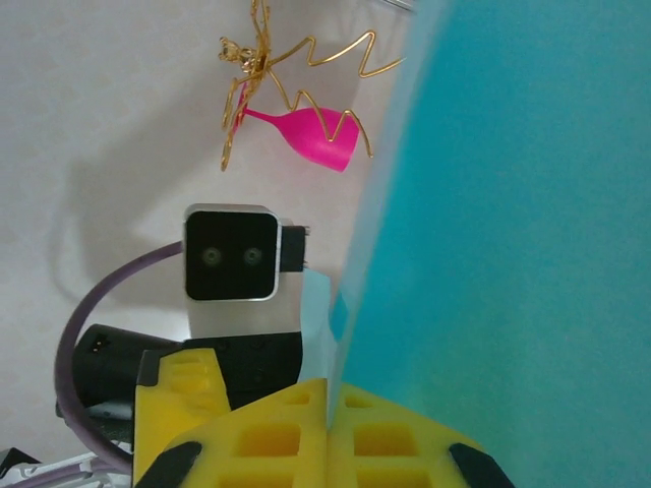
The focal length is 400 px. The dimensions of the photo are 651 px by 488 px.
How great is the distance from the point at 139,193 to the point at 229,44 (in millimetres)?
287

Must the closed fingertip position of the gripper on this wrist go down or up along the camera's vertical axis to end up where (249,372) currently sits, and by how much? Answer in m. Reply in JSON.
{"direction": "down", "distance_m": 0.020}

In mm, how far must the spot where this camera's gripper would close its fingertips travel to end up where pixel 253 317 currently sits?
103

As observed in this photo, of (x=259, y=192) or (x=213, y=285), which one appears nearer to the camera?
(x=213, y=285)

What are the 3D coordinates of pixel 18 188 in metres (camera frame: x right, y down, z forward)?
(-0.414, -0.080, 0.536)

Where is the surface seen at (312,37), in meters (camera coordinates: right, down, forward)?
(-0.021, -0.346, 0.655)

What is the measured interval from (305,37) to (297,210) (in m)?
0.288

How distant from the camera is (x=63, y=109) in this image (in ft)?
1.851

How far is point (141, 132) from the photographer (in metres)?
0.615

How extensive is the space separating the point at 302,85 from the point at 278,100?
0.157ft

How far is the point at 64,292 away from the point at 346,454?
0.631 metres

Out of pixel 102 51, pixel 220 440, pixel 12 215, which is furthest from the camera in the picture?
pixel 102 51

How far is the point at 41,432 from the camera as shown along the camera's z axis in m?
0.561

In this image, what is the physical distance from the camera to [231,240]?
0.587 ft

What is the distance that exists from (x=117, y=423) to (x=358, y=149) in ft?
1.890

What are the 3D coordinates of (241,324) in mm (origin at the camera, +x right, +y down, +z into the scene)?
(-39, 37, 189)

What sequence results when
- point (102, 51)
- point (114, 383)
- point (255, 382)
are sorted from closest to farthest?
1. point (255, 382)
2. point (114, 383)
3. point (102, 51)

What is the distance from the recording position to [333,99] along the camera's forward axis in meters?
0.681

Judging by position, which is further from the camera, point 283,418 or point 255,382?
point 255,382

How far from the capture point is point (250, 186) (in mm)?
678

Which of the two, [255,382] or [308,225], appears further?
[308,225]

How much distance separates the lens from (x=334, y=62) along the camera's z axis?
67.2cm

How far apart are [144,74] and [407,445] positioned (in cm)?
69.3

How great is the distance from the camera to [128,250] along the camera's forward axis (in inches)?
24.24

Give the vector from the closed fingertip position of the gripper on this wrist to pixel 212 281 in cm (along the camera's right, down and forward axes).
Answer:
(-5.2, -2.1, 8.7)

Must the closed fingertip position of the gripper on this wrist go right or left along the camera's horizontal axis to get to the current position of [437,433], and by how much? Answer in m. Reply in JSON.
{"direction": "right", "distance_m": 0.018}

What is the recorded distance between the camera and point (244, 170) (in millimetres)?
673
